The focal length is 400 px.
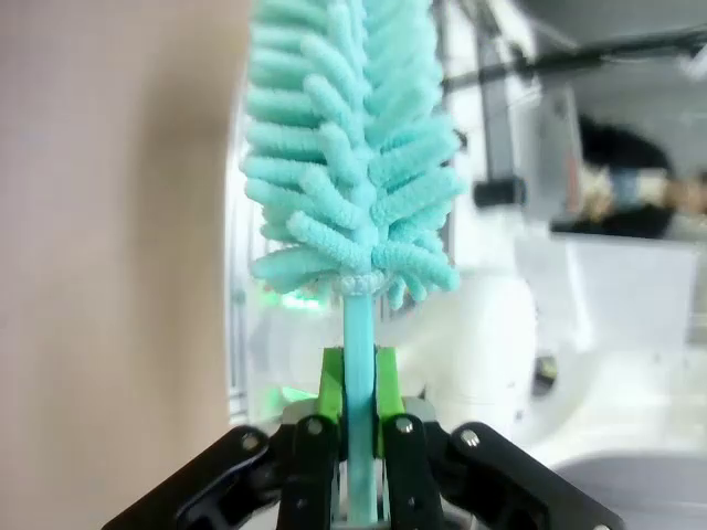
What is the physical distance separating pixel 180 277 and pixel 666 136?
259.2 centimetres

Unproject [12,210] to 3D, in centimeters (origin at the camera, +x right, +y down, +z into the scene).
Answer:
(-29.3, -5.6, 26.3)

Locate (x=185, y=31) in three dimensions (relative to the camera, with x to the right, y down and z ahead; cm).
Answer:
(-19.5, -29.6, 40.0)

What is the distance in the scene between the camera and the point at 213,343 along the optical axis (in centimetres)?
42.2

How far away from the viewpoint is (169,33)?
0.384 metres

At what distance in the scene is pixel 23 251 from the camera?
0.272 metres

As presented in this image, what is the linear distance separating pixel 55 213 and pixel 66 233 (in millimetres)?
22

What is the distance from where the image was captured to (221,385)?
0.425 metres

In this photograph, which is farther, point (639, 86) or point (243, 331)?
point (639, 86)

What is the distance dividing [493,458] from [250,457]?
0.199ft

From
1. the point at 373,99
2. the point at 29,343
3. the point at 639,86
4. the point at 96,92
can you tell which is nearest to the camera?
the point at 373,99

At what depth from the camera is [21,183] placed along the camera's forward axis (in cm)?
27.0

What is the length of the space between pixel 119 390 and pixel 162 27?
40.7 cm

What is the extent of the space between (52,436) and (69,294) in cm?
13.4

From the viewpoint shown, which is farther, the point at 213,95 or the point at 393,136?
the point at 213,95

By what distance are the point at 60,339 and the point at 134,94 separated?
0.854ft

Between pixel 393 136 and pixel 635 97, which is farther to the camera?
pixel 635 97

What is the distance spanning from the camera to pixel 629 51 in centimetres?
36.8

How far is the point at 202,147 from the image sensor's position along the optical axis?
0.420m

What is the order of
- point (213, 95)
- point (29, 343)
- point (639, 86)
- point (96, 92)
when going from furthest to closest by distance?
point (639, 86) > point (213, 95) > point (96, 92) > point (29, 343)

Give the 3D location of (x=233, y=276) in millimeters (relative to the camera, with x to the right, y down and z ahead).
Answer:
(-128, 3, 448)

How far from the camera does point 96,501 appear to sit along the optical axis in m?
0.293

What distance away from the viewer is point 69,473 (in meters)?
0.278
